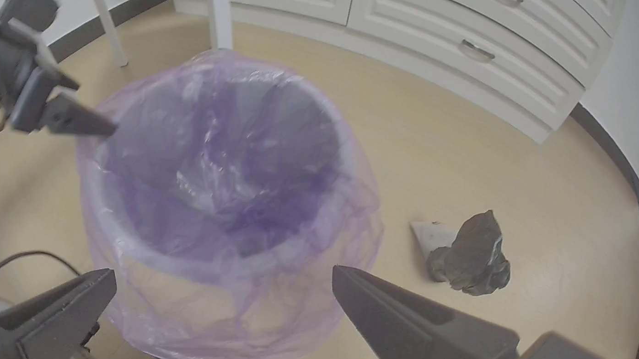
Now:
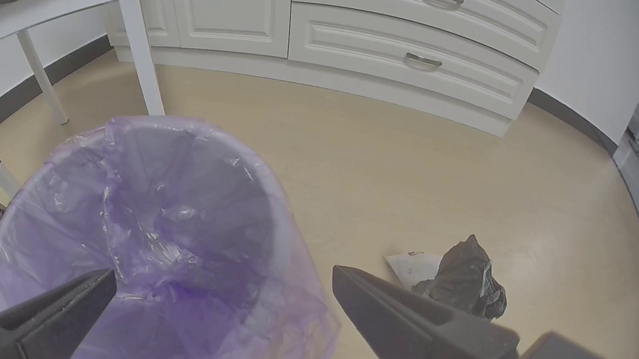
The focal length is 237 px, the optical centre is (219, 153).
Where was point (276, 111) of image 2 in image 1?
[330, 75]
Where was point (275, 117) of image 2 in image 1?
[328, 80]
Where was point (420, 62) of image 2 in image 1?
[474, 51]
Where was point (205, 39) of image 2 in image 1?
out of view
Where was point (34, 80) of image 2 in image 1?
[98, 20]
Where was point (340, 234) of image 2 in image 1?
[374, 194]
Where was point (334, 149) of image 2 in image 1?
[380, 118]
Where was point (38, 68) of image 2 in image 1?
[103, 10]
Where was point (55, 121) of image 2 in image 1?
[115, 63]
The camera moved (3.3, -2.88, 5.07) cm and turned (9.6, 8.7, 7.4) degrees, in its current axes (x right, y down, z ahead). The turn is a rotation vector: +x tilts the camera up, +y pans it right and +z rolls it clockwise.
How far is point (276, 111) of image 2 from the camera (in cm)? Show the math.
Same point in image 1: (330, 75)
Lens distortion: too large to triangulate
Depth by eye: about 65.2 cm
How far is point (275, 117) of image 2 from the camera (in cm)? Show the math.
Same point in image 1: (328, 80)
Lens distortion: too large to triangulate
Depth by eye: about 62.8 cm
